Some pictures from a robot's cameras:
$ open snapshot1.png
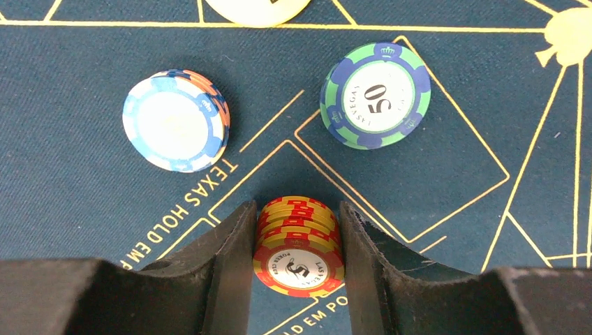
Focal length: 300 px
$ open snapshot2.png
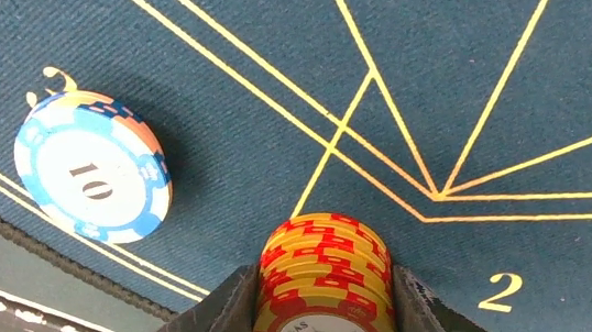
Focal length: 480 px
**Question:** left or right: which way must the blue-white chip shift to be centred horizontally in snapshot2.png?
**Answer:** right

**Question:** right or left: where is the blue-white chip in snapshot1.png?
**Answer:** left

